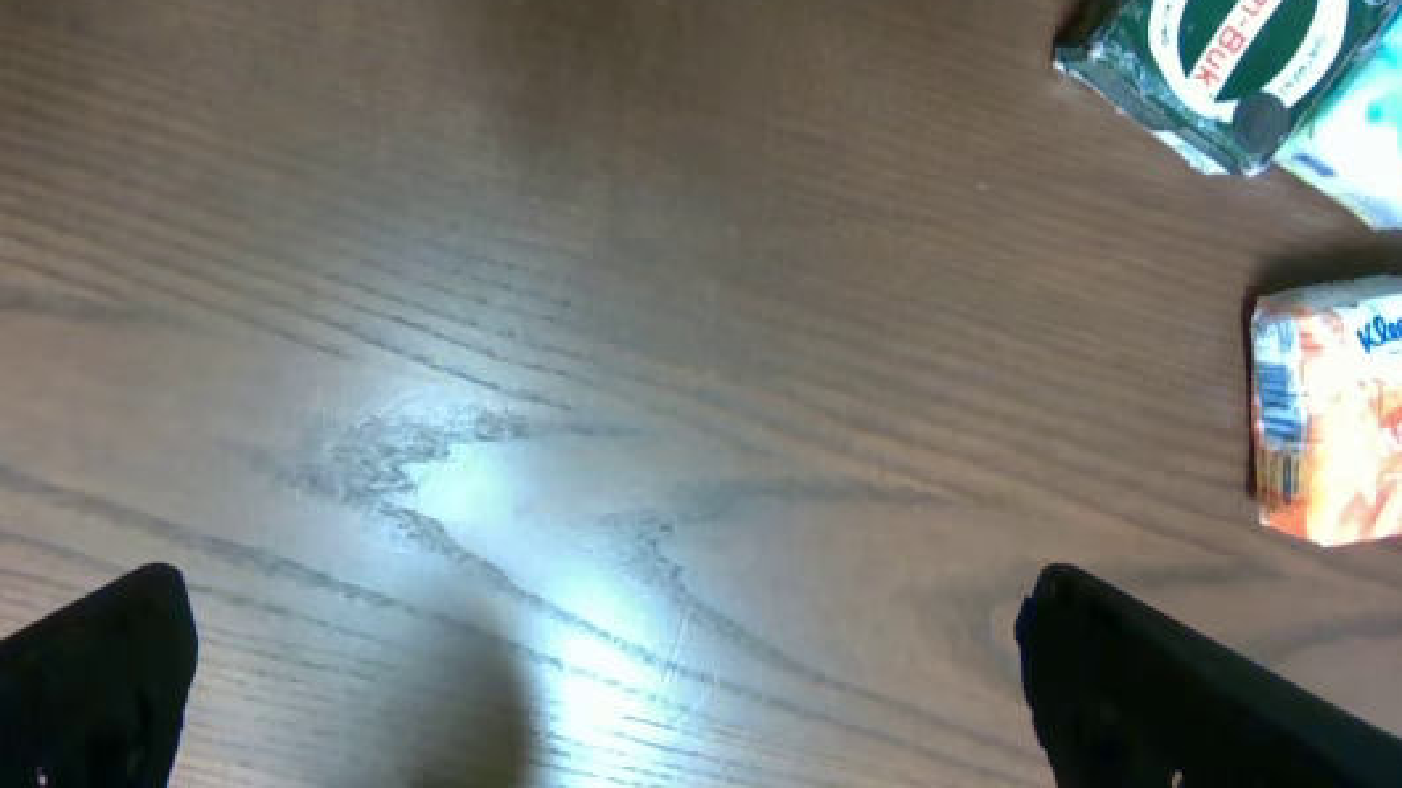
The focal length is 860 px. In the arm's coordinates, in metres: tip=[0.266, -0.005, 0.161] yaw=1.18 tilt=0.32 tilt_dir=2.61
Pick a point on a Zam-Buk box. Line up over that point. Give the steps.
Zam-Buk box: at (1228, 17)
Where the gripper would land: (569, 347)
Error right in the picture: about 0.178 m
Error up in the picture: about 0.095 m
Picture right, in the arm's axes = (cos(yaw), sin(yaw)) = (cos(1.18), sin(1.18)) = (0.381, 0.925)
Picture up, in the arm's axes = (-sin(yaw), cos(yaw)) = (-0.925, 0.381)
Move = error right * picture right + error up * picture up = 0.178 * (0.381, 0.925) + 0.095 * (-0.925, 0.381) = (-0.020, 0.201) m
Target = tip + move = (0.266, -0.005) + (-0.020, 0.201) = (0.246, 0.196) m
Distance to move = sqrt((-0.020)^2 + 0.201^2) = 0.202 m
Lined up already (within 0.02 m)? 0.202 >= 0.02, so no
